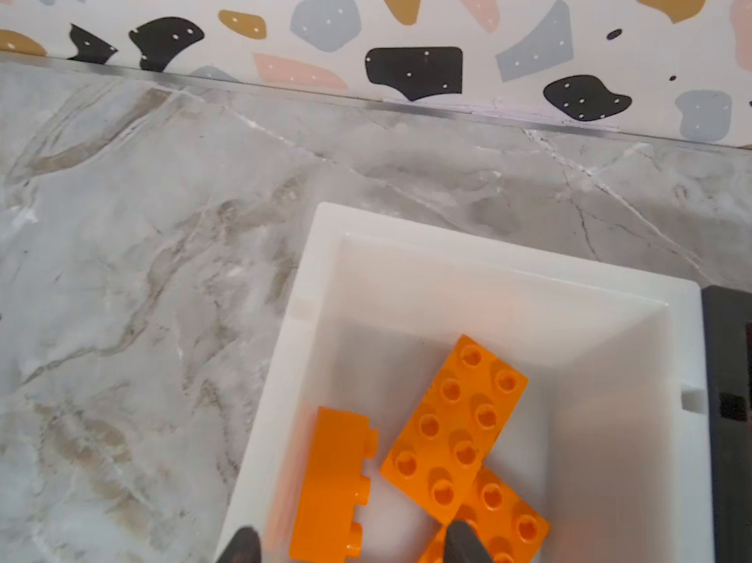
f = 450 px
<question>need width of the orange brick at (446, 439)
Options: 44 millimetres | 31 millimetres</question>
<answer>31 millimetres</answer>
<question>How much does the orange brick at (446, 439) measure along its longest side?
Options: 62 millimetres | 105 millimetres</question>
<answer>62 millimetres</answer>
<question>Say how far the orange brick at (446, 439) is from the white bin at (602, 453).
Options: 24 millimetres | 53 millimetres | 11 millimetres</question>
<answer>53 millimetres</answer>
<question>the white bin at (602, 453) or the orange brick at (446, 439) nearer to camera
Options: the white bin | the orange brick</question>
<answer>the white bin</answer>
